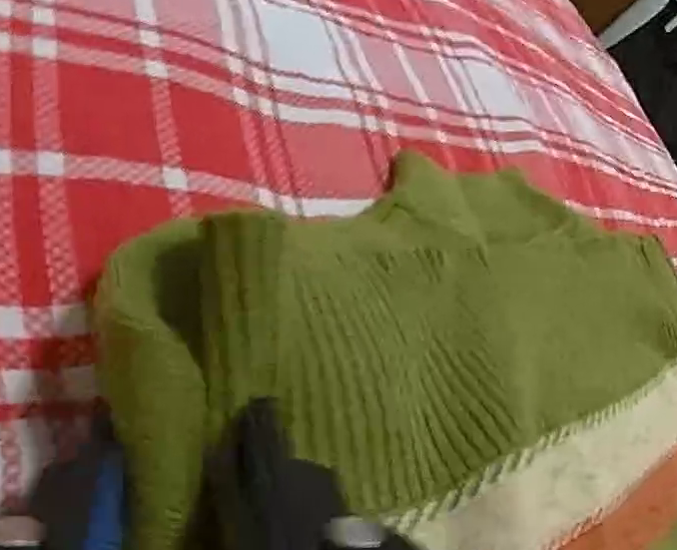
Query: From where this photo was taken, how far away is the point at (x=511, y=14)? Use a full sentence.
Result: The range from the camera to the point at (x=511, y=14) is 0.538 m.
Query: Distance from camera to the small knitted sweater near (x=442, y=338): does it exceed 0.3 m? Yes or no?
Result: No
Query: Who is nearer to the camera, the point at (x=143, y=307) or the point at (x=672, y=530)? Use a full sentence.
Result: Comparing the point at (x=143, y=307) and the point at (x=672, y=530), the smaller distance from the camera belongs to the point at (x=143, y=307).
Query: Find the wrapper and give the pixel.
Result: I don't see the wrapper anywhere in the frame.
